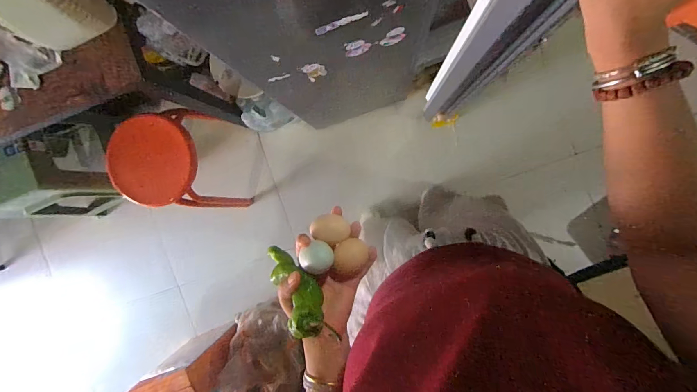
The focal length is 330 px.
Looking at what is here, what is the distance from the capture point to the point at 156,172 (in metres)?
1.015

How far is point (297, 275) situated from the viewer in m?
0.374

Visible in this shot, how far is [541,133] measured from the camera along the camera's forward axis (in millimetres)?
1307

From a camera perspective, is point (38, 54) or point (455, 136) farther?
point (455, 136)

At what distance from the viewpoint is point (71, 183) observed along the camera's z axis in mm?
1218

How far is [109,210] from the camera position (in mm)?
1443

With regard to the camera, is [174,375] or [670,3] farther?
[174,375]

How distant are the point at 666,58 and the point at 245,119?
45.88 inches

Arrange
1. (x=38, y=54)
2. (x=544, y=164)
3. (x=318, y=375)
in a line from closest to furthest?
(x=318, y=375), (x=38, y=54), (x=544, y=164)

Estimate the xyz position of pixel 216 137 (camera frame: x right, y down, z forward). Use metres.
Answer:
(-0.558, -0.249, 1.387)

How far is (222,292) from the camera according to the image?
160.5 cm

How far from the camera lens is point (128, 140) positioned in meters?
0.991

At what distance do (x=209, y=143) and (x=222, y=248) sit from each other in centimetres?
53.7

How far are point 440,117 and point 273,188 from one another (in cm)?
75.5

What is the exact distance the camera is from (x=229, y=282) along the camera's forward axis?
1612 millimetres

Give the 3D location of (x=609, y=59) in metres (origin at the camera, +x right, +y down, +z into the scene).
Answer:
(0.231, -0.121, 0.290)

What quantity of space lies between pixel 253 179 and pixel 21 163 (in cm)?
73.2

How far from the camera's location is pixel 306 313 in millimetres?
337

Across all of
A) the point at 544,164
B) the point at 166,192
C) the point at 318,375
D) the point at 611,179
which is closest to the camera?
the point at 611,179

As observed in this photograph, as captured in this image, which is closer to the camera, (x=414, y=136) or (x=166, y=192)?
(x=166, y=192)

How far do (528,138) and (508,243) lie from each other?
3.462ft

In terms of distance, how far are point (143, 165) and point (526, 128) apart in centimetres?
140.9

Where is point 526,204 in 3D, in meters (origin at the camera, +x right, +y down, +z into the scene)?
(0.767, 0.038, 1.408)
